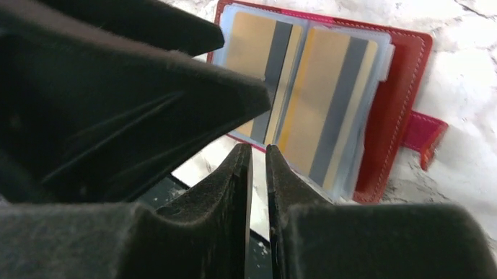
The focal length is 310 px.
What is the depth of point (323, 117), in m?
0.183
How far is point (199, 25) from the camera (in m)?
0.174
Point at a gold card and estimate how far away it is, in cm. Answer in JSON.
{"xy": [338, 55], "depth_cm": 17.6}
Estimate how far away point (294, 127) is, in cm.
20.1
